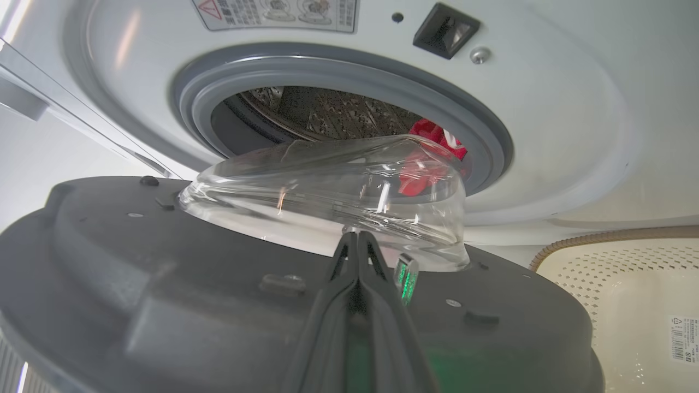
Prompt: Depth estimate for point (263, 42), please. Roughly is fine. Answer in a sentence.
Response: Relative to the camera, point (263, 42) sits at a depth of 15 centimetres.

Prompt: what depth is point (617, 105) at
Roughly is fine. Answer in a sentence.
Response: Measured from the camera, point (617, 105) is 14 centimetres away.

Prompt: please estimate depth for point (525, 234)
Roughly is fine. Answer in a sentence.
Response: From the viewpoint of this photo, point (525, 234) is 44 centimetres away.

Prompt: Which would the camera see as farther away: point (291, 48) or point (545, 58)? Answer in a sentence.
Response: As for point (291, 48) and point (545, 58), the farther away is point (291, 48).

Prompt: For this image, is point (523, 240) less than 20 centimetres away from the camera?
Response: no

